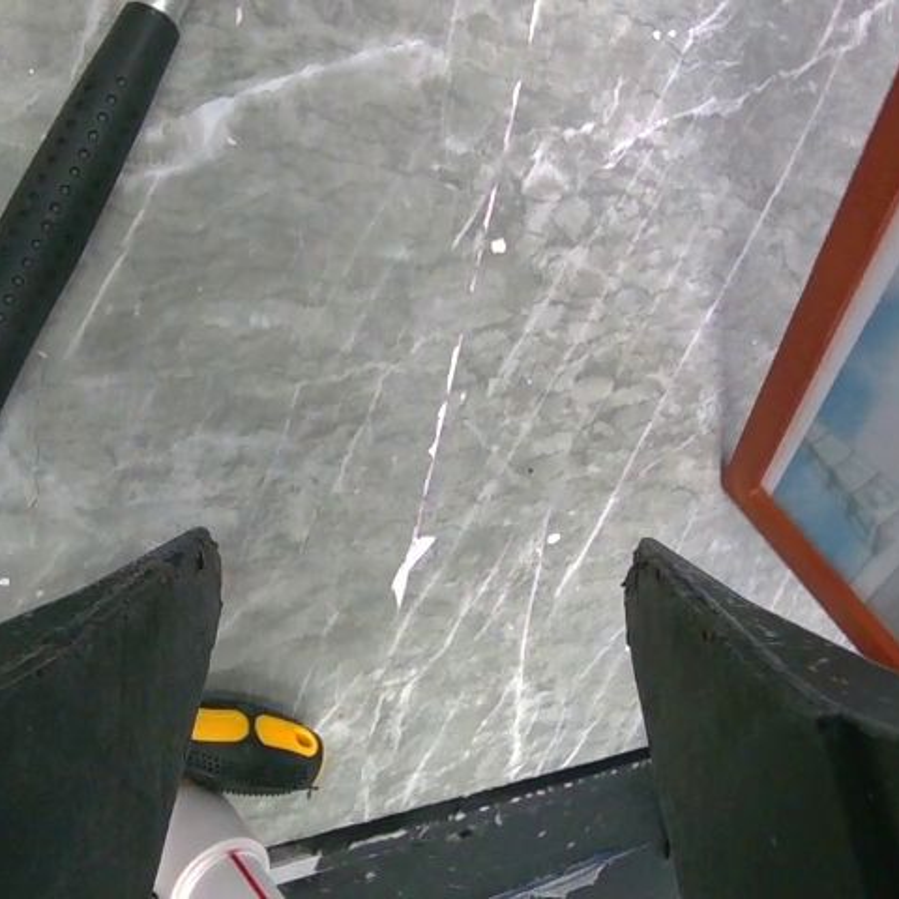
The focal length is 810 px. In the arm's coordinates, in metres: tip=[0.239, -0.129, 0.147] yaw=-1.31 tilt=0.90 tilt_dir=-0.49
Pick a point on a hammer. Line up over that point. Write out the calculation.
Hammer: at (30, 235)
Going straight down, the gripper lands at: (151, 416)
Error right in the picture ≈ -0.032 m
Error up in the picture ≈ 0.055 m
Picture right, in the arm's axes = (cos(yaw), sin(yaw)) = (cos(-1.31), sin(-1.31)) = (0.258, -0.966)
Picture up, in the arm's axes = (-sin(yaw), cos(yaw)) = (0.966, 0.258)
Move = error right × picture right + error up × picture up = -0.032 × (0.258, -0.966) + 0.055 × (0.966, 0.258) = (0.045, 0.045) m
Goal = tip + move = (0.239, -0.129) + (0.045, 0.045) = (0.284, -0.084) m
Distance to move = √(0.045² + 0.045²) = 0.064 m
Lined up already (within 0.02 m)? 0.064 ≥ 0.02, so no
